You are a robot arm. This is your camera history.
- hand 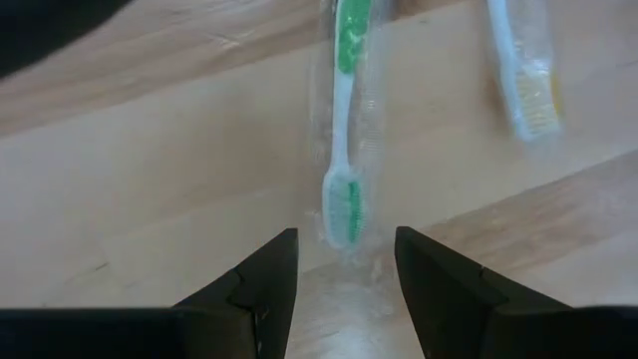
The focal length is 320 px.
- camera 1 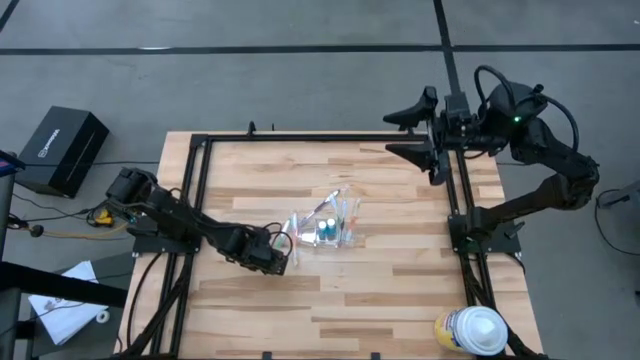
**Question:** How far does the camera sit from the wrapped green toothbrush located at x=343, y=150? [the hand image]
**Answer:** 12.8 cm.

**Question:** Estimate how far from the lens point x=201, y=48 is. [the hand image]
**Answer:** 10.8 cm.

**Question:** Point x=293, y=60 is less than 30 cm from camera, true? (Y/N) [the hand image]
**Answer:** Y.

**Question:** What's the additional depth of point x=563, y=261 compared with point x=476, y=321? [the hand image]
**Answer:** 11.2 cm.

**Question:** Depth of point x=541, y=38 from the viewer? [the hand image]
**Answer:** 13.2 cm.

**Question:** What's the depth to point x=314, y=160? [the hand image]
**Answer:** 12.8 cm.

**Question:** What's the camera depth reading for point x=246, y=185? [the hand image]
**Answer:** 12.5 cm.

